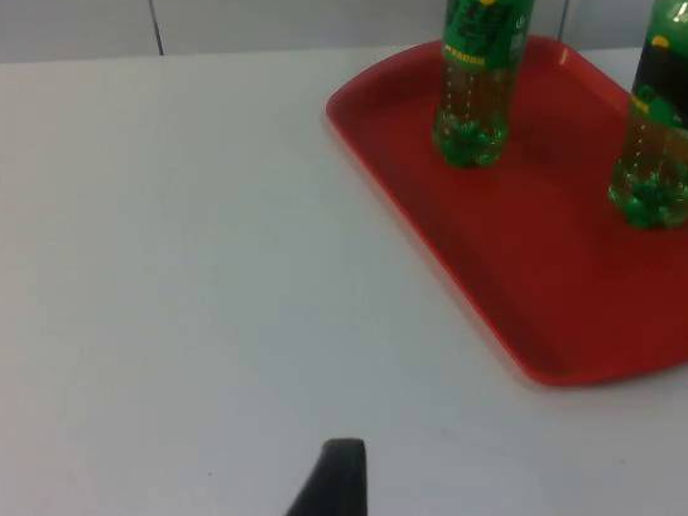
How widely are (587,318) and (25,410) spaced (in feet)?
1.19

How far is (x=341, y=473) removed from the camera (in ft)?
0.33

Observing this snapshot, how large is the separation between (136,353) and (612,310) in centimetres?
31.9

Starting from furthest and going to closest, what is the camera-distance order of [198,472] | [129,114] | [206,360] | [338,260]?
[129,114], [338,260], [206,360], [198,472]

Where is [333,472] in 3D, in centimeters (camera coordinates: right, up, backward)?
(-0.1, -2.8, -10.2)

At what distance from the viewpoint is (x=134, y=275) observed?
1.808ft

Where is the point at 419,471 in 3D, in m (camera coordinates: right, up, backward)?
(0.044, -0.123, -0.443)

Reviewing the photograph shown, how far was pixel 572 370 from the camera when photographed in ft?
1.61

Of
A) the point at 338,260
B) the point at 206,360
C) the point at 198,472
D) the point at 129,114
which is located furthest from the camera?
the point at 129,114

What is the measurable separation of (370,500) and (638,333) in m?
0.22

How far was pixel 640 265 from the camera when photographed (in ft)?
1.82

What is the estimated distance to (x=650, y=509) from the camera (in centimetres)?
42.7

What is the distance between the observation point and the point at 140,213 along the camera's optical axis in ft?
1.96

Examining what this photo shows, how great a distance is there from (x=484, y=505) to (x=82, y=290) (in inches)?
11.98

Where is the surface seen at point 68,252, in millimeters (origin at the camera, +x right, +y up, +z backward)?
(-198, 3, -567)

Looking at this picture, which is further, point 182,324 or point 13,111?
point 13,111

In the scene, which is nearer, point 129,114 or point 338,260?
point 338,260

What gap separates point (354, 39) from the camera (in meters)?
0.76

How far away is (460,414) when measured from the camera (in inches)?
18.50

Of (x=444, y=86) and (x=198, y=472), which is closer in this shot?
(x=198, y=472)

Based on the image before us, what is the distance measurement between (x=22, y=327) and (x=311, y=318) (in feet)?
0.62

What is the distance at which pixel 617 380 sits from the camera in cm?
48.9

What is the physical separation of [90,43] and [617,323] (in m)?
0.53
